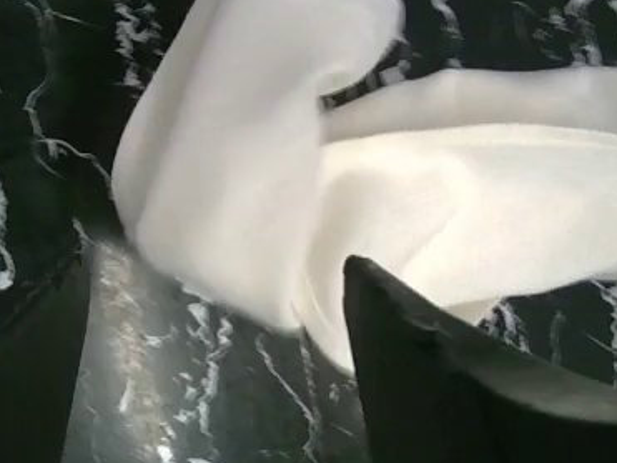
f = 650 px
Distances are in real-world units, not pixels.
Give me the direct distance from point (542, 0) to point (449, 164). -> That's roughly 24.1cm.
Where along the depth axis is point (533, 337), counting from the camera? -> 43.8cm.
From point (533, 337), how far is point (152, 432)? -> Approximately 24.9cm.
Point (542, 0) is how far from the camera? -> That's 43.0cm.
What's the camera depth reading for point (152, 432)? -> It's about 32.9cm away.
How far into the scene is point (78, 383), counting from the camera? -> Looks like 31.1cm.
How much farther into the scene does point (107, 157) lie than point (449, 164)? -> The gap is 6.2cm.
How far is point (609, 15) located from point (107, 157)? -> 35.4cm or so.
